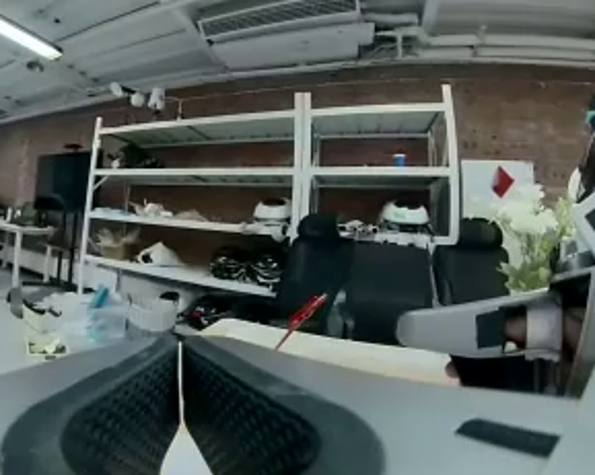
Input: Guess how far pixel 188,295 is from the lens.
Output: The depth is 98.9 inches.
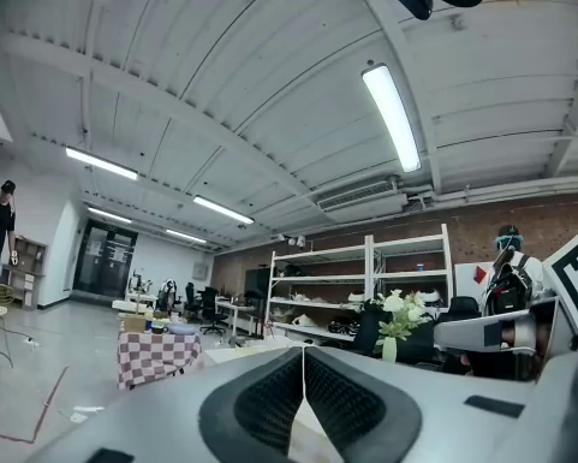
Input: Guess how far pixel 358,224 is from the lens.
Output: The depth is 125.7 inches.
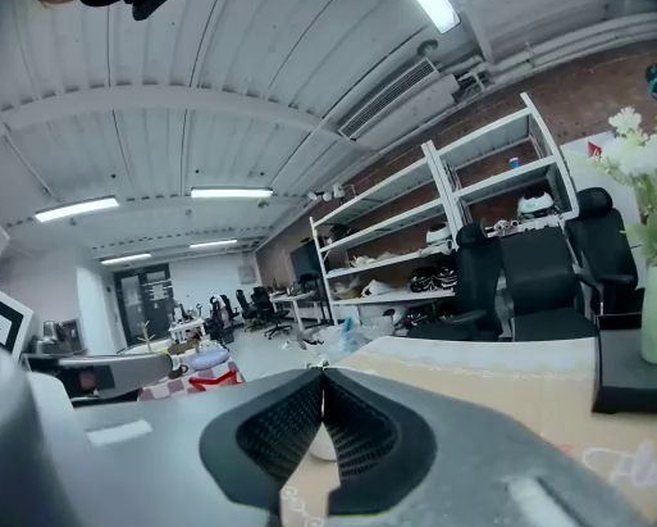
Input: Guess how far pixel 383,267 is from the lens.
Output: The depth is 111.0 inches.
